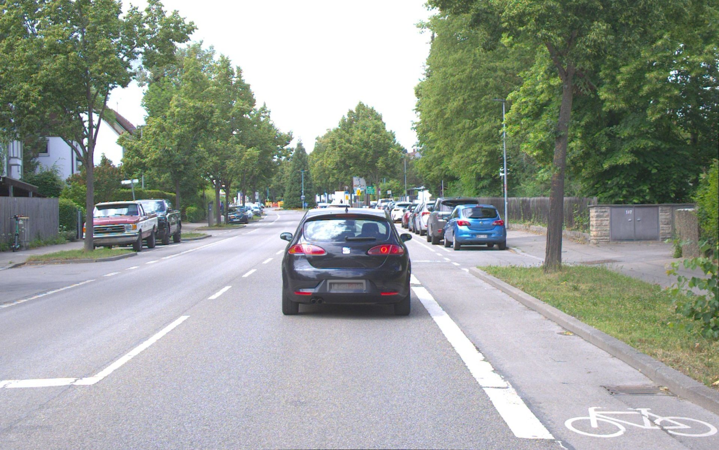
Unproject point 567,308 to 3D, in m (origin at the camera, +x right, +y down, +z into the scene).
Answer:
(2.91, 1.20, 17.69)

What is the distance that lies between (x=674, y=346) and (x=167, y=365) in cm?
494

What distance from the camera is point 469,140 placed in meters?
65.4

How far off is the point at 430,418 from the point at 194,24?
111ft

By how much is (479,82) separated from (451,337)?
1983 inches

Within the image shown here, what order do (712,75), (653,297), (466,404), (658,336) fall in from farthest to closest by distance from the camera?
(712,75) → (653,297) → (658,336) → (466,404)

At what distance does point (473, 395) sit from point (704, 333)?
414cm

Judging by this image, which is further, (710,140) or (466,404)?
(710,140)

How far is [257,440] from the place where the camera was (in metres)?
8.26

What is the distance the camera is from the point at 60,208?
2041 inches

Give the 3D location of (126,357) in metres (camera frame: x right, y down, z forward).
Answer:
(-2.27, 1.34, 12.58)

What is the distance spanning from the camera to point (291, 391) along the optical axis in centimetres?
1035

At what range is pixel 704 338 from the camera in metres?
13.4

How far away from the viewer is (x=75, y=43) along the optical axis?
3971 cm

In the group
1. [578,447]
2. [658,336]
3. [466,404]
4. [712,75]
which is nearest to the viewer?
[578,447]

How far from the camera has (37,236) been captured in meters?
46.1

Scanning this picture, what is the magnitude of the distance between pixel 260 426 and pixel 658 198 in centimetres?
3325

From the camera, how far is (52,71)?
39404 mm

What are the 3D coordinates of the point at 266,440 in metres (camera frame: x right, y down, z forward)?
(-0.59, 1.41, 8.27)

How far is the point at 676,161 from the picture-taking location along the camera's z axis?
40.5 m

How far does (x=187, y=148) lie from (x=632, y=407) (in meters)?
54.4

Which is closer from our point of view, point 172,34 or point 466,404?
point 466,404

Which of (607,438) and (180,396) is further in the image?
(180,396)
